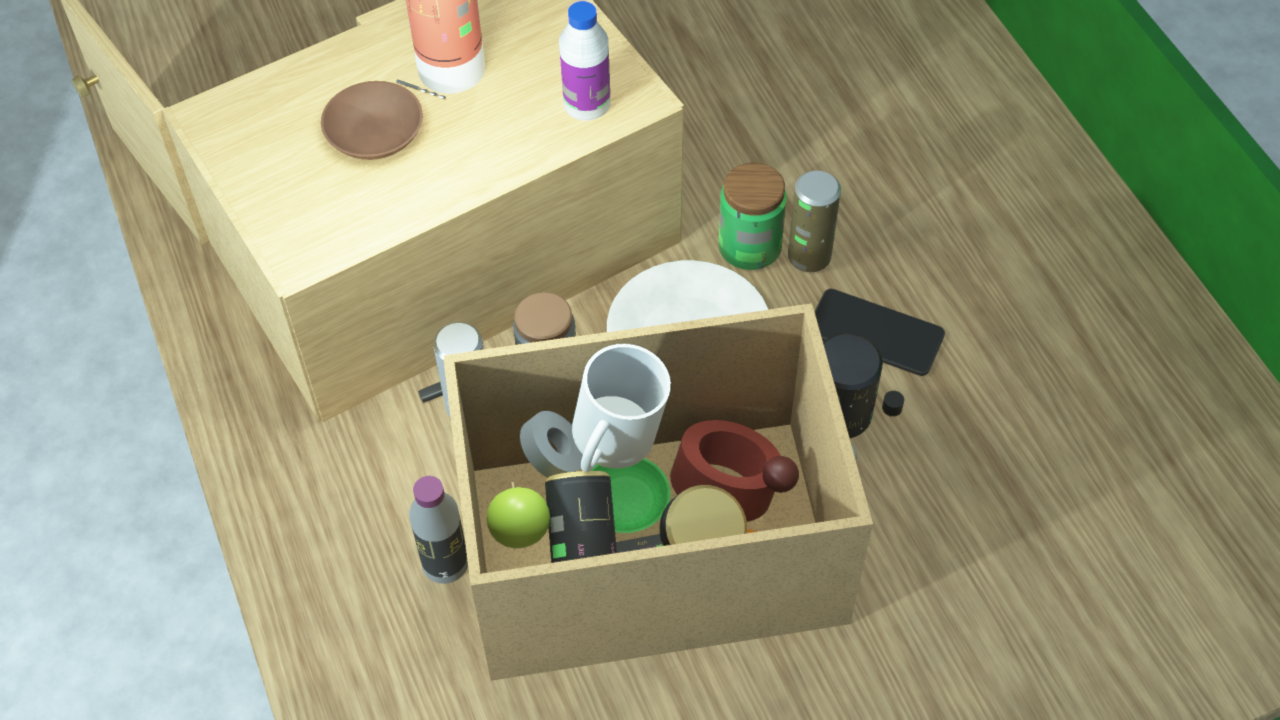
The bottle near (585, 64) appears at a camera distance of 5.7 ft.
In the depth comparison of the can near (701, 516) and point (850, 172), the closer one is the can near (701, 516).
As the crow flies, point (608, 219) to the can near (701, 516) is 1.4 ft.
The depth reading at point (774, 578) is 5.3 ft.
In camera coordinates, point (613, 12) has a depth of 7.3 ft.
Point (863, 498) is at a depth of 5.1 ft.
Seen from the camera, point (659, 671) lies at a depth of 5.6 ft.
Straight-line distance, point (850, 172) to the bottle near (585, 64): 1.6 ft.
